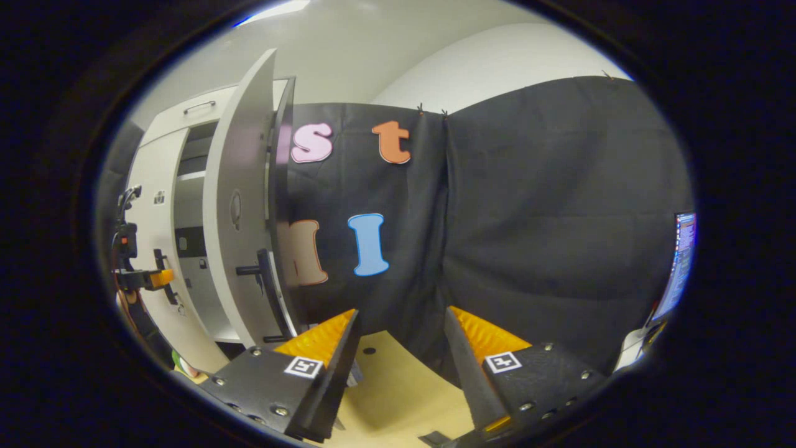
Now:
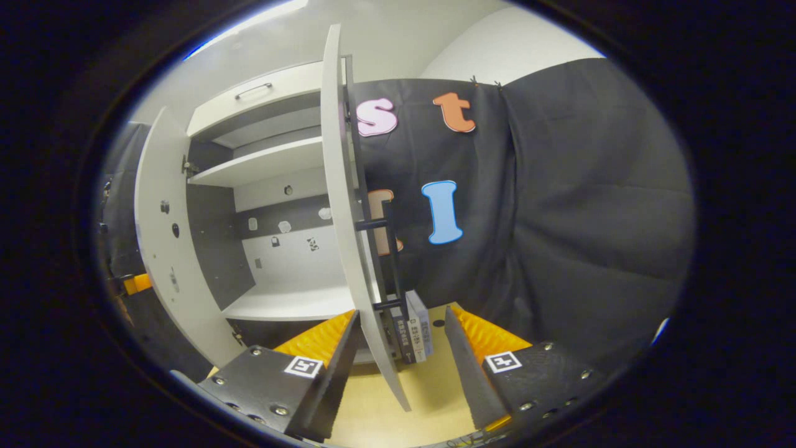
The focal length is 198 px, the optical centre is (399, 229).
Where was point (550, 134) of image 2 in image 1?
[486, 166]
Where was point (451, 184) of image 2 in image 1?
[379, 217]
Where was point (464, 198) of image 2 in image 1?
[392, 231]
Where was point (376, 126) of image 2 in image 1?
[310, 153]
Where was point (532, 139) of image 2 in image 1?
[468, 172]
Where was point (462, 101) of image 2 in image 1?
[402, 130]
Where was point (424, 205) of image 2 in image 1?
[349, 237]
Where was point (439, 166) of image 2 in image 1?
[368, 198]
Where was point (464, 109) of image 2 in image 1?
[402, 139]
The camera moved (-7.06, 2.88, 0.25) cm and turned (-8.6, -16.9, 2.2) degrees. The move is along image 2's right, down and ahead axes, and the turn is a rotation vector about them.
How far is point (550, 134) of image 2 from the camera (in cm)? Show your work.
Same point in image 1: (486, 166)
Lens distortion: too large to triangulate
Estimated depth ≈ 55.5 cm
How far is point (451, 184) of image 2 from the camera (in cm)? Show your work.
Same point in image 1: (379, 217)
Lens distortion: too large to triangulate
Estimated depth ≈ 81.4 cm
